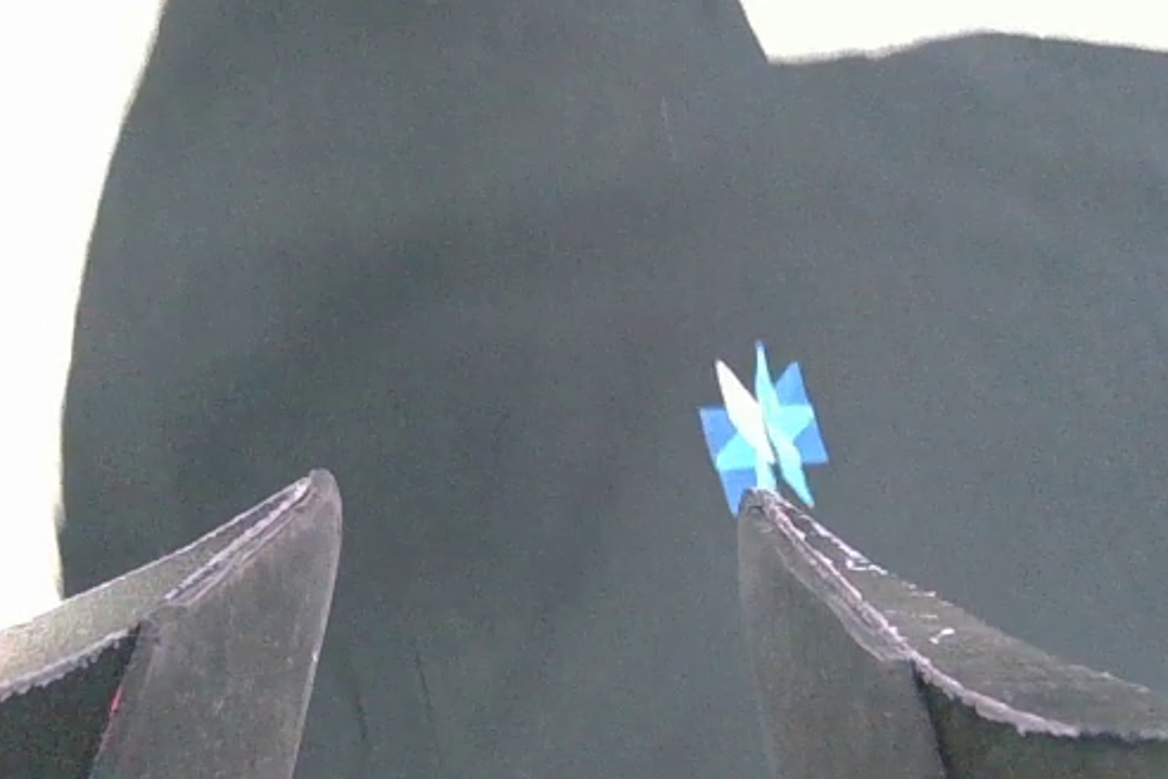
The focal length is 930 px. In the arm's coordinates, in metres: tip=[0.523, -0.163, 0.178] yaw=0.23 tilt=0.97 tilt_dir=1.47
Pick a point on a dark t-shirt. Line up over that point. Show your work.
Dark t-shirt: at (459, 241)
Where the gripper would land: (344, 455)
Gap right in the picture ≈ 0.036 m
Gap up in the picture ≈ 0.070 m
Picture right, in the arm's axes = (cos(yaw), sin(yaw)) = (cos(0.23), sin(0.23)) = (0.974, 0.228)
Picture up, in the arm's axes = (-sin(yaw), cos(yaw)) = (-0.228, 0.974)
Move = gap right × picture right + gap up × picture up = 0.036 × (0.974, 0.228) + 0.070 × (-0.228, 0.974) = (0.019, 0.076) m
Goal = tip + move = (0.523, -0.163) + (0.019, 0.076) = (0.542, -0.087) m
Distance to move = √(0.019² + 0.076²) = 0.078 m
Lined up already (within 0.02 m)? 0.078 ≥ 0.02, so no
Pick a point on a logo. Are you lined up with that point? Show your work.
Logo: at (763, 438)
Where the gripper would land: (344, 455)
Gap right in the picture ≈ 0.159 m
Gap up in the picture ≈ 0.005 m
Picture right, in the arm's axes = (cos(yaw), sin(yaw)) = (cos(0.23), sin(0.23)) = (0.974, 0.228)
Picture up, in the arm's axes = (-sin(yaw), cos(yaw)) = (-0.228, 0.974)
Move = gap right × picture right + gap up × picture up = 0.159 × (0.974, 0.228) + 0.005 × (-0.228, 0.974) = (0.154, 0.041) m
Goal = tip + move = (0.523, -0.163) + (0.154, 0.041) = (0.677, -0.122) m
Distance to move = √(0.154² + 0.041²) = 0.159 m
Lined up (within 0.02 m)? 0.159 ≥ 0.02, so no
